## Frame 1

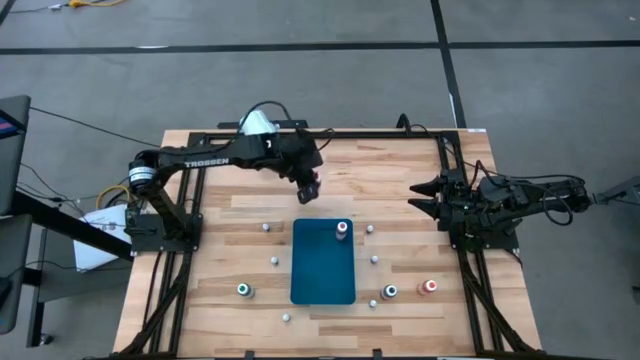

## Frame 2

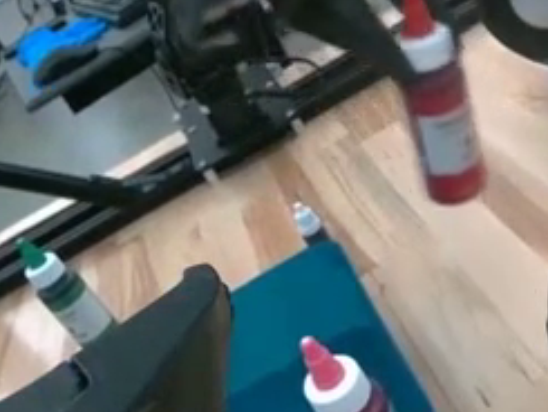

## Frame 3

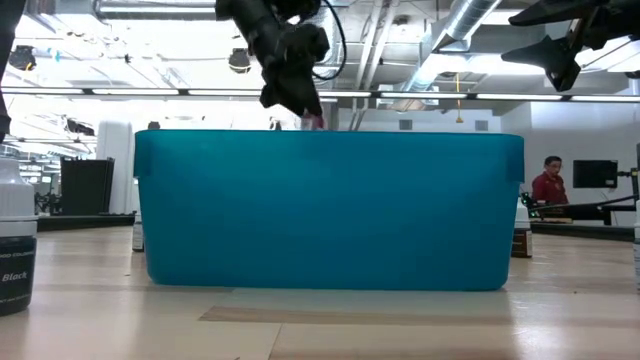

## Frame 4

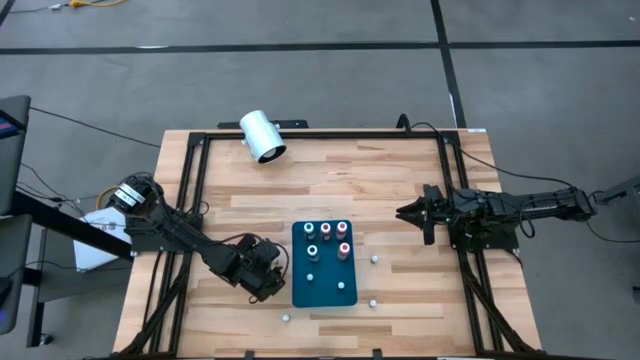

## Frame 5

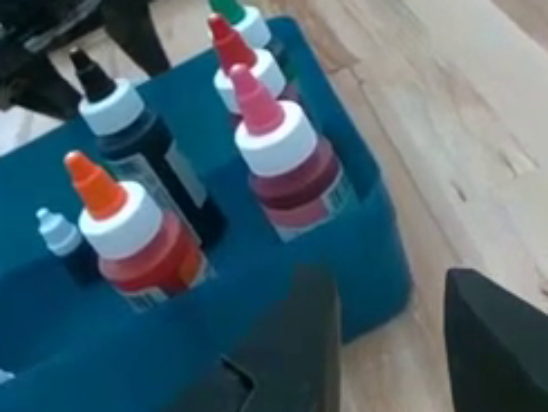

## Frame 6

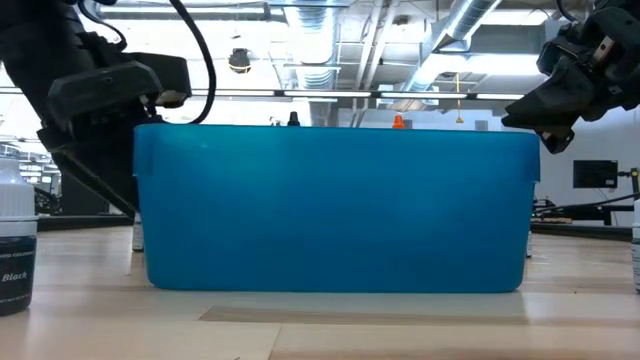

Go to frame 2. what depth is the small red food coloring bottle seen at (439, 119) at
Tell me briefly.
362mm, roughly.
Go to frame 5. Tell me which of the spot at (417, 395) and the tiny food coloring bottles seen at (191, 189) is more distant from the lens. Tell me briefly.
The tiny food coloring bottles seen at (191, 189).
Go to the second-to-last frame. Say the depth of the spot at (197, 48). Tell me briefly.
Roughly 584mm.
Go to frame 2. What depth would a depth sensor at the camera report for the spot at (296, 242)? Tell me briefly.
Close to 621mm.
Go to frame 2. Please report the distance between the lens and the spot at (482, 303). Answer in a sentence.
The depth is 459mm.
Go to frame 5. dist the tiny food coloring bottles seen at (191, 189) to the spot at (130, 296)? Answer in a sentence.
I'd say 98mm.
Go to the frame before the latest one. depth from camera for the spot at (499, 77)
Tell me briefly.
Maybe 386mm.
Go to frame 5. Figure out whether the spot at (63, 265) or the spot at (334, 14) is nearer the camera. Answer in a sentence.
The spot at (63, 265) is in front.
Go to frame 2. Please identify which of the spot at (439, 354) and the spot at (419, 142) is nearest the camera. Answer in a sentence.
That's the spot at (419, 142).
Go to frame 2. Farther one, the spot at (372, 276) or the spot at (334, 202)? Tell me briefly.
The spot at (334, 202).
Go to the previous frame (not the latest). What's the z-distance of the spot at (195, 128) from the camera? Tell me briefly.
Roughly 422mm.
